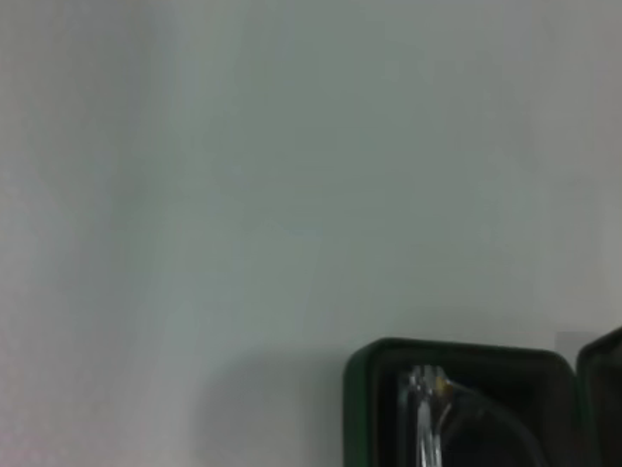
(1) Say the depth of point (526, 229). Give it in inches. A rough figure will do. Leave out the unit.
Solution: 10
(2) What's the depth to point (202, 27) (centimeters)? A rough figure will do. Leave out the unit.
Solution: 25
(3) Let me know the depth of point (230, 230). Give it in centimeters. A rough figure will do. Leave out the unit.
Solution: 23
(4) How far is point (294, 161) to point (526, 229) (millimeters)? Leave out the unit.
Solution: 77
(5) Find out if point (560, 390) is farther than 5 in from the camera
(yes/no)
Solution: Yes.
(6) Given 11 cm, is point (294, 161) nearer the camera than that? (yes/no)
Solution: No.
